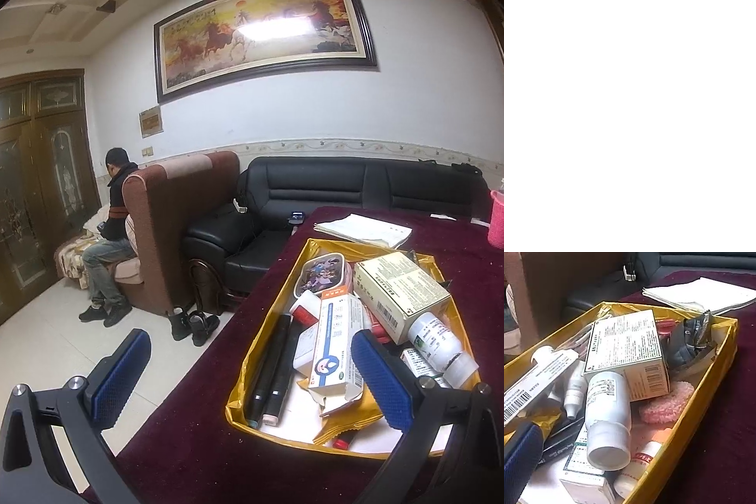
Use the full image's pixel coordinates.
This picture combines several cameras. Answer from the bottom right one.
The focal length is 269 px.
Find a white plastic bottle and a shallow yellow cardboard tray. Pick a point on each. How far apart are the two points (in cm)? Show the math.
White plastic bottle: pixel (607, 414), depth ~ 18.0 cm
Shallow yellow cardboard tray: pixel (723, 346), depth ~ 29.2 cm
Gap in the image plane ~ 11.9 cm
Depth gap = 29.2 - 18.0 = 11.2 cm
Straight-line distance = sqrt(gap in the image plane**2 + depth gap**2) = sqrt(11.9**2 + 11.2**2) = 16.3 cm
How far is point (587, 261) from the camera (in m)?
1.501
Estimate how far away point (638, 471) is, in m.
0.179
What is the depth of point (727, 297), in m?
0.519
